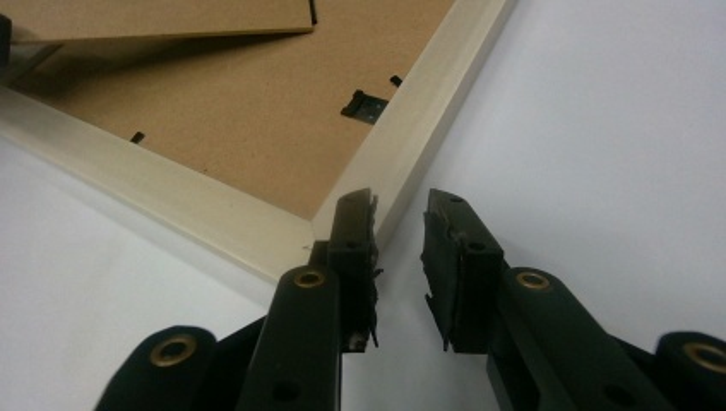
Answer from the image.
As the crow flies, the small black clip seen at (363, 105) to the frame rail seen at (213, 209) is 7.6cm.
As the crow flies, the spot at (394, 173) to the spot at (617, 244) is 8.1cm.
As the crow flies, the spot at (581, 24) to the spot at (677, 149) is 8.2cm.
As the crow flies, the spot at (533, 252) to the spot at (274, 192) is 9.6cm.
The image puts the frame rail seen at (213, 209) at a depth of 13.4cm.
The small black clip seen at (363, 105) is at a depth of 16.1cm.
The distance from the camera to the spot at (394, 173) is 12.6cm.
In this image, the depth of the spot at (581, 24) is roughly 18.6cm.
